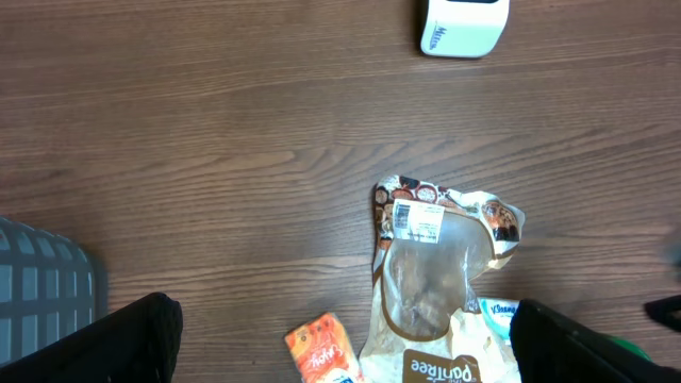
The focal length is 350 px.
[request] Estimate, in the real 3D scene, the distance from the spot at [48, 73] to the spot at [552, 111]. Use cm. Roughly is fine.
[reply] 61
[request] Can you tell how far the spot at [243, 352] is from the camera in cm? Roughly is fine.
[reply] 34
[request] Camera-to-spot at [298, 244] range in cm? Roughly is fine.
[reply] 37
[request] Report the depth value at the spot at [48, 73]. Use cm. Roughly is fine.
[reply] 41
[request] From the camera's point of view, how much farther is the spot at [183, 165] than the spot at [400, 314] in cm? Roughly is fine.
[reply] 5
[request] The spot at [552, 111] — depth in cm? Roughly is fine.
[reply] 42
[request] what is distance of the spot at [417, 145] to the camera
Use cm. Roughly is fine.
[reply] 40
